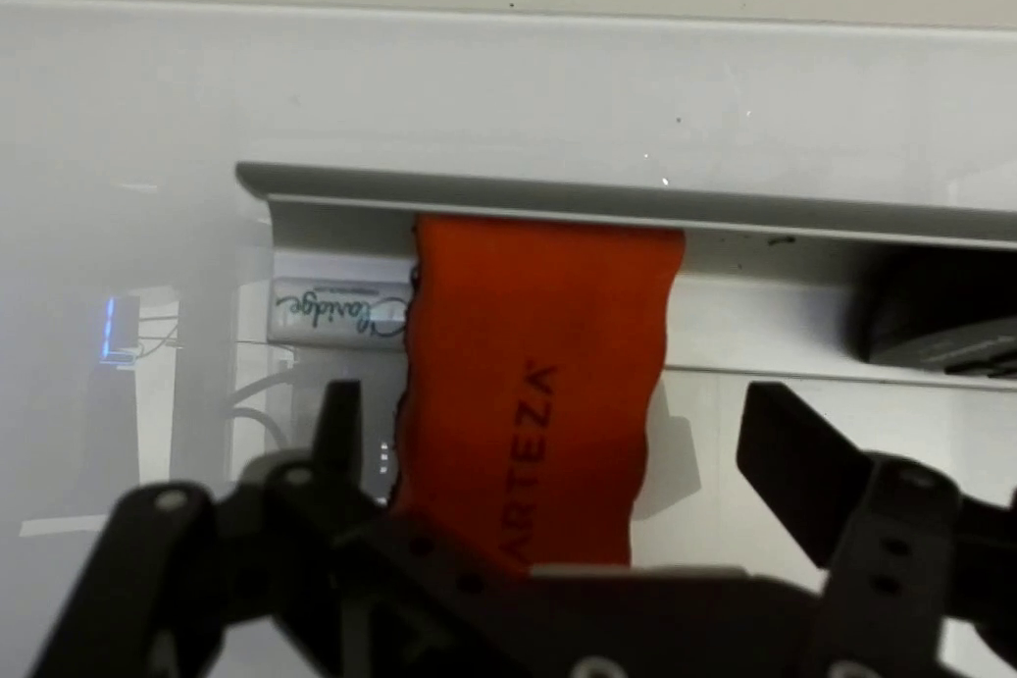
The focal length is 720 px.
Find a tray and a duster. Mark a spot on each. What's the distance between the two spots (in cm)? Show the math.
Tray: at (466, 189), depth ≈ 14.7 cm
Duster: at (536, 305), depth ≈ 15.4 cm
Offset in the image plane ≈ 2.8 cm
Depth offset = 15.4 − 14.7 = 0.7 cm
Straight-line distance = √(offset in the image plane² + depth offset²) = √(2.8² + 0.7²) = 2.9 cm
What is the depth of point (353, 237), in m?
0.19
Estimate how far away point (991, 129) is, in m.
0.21
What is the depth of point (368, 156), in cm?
21.1
